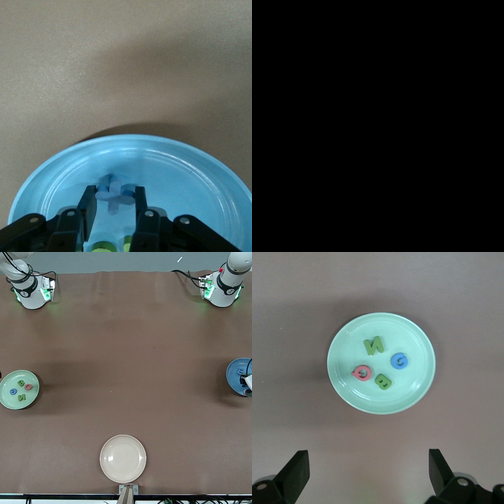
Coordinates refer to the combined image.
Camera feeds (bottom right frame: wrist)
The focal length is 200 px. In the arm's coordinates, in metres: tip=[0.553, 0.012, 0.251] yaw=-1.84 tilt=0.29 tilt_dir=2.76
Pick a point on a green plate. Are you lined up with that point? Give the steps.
Green plate: pixel (421, 386)
Going straight down, the gripper lands at: (379, 359)
Gap right in the image ~ 0.082 m
Gap up in the image ~ -0.052 m
Image right, in the arm's axes = (cos(yaw), sin(yaw)) = (cos(-1.84), sin(-1.84)) = (-0.266, -0.964)
Image up, in the arm's axes = (-sin(yaw), cos(yaw)) = (0.964, -0.266)
Move = gap right * image right + gap up * image up = 0.082 * (-0.266, -0.964) + (-0.052) * (0.964, -0.266) = (-0.072, -0.065) m
Target = tip + move = (0.553, 0.012) + (-0.072, -0.065) = (0.481, -0.053) m
Distance to move = sqrt((-0.072)**2 + (-0.065)**2) = 0.097 m
Lined up (within 0.02 m)? 0.097 >= 0.02, so no
